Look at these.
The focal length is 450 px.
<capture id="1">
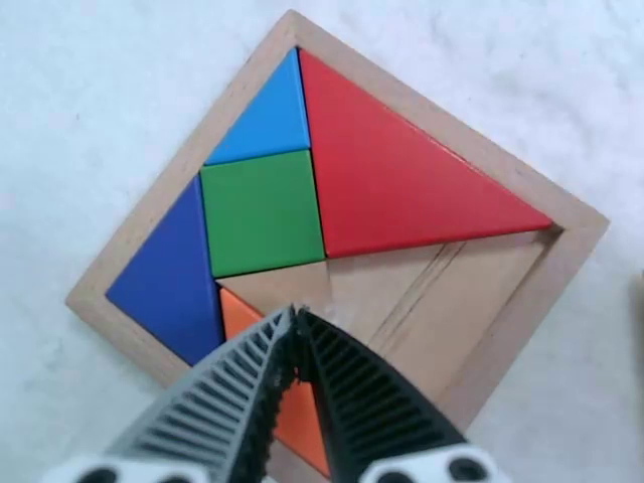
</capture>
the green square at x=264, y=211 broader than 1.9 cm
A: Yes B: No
A

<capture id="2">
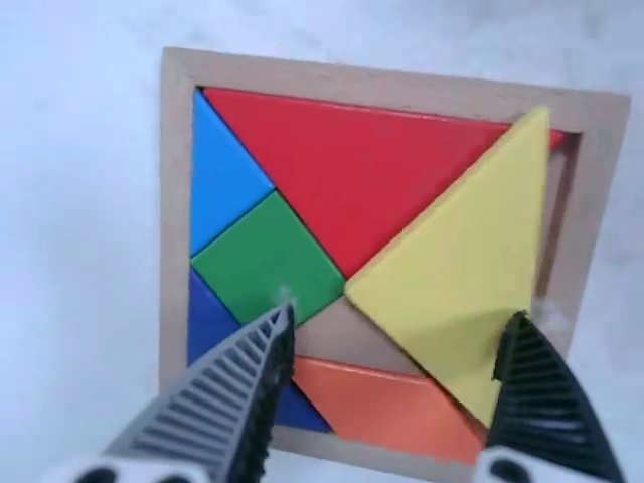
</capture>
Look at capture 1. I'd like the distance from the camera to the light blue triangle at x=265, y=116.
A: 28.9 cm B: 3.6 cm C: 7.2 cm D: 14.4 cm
D

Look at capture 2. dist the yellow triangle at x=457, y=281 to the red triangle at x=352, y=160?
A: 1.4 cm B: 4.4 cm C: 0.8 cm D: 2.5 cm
B

